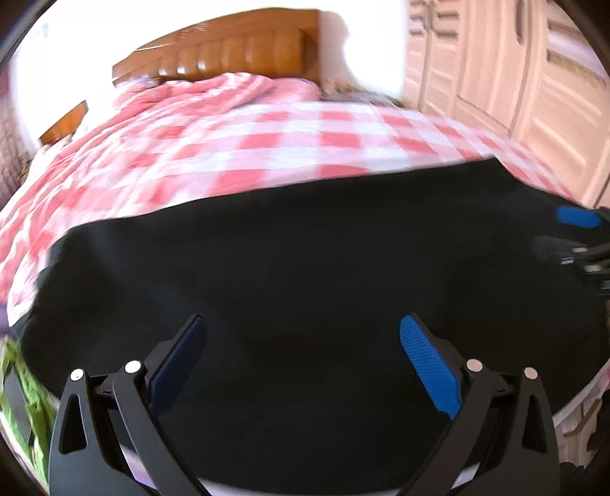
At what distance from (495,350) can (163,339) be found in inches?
8.44

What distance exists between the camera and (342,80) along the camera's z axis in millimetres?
1358

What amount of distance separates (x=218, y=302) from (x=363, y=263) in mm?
97

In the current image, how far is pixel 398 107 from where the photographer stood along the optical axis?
1.26m

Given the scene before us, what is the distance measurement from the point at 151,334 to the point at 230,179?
0.596 feet

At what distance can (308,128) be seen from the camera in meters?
0.33

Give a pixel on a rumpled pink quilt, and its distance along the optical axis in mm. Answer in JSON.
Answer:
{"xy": [214, 95], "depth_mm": 771}

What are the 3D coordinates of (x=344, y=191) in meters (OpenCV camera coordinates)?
(0.033, -0.049, 0.185)

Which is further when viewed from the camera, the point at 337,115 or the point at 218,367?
the point at 337,115

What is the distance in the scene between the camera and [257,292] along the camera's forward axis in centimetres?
14.3

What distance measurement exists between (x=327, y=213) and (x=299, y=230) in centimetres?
2.6

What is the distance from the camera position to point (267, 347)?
0.396 ft

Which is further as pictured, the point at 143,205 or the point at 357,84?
the point at 357,84

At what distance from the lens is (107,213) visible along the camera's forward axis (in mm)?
228

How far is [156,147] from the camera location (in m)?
0.36

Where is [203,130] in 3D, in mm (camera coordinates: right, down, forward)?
(-190, -230, 377)

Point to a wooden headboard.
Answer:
(229, 50)

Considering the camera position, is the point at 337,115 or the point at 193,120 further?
the point at 193,120

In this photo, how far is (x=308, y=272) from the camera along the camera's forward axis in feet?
0.49
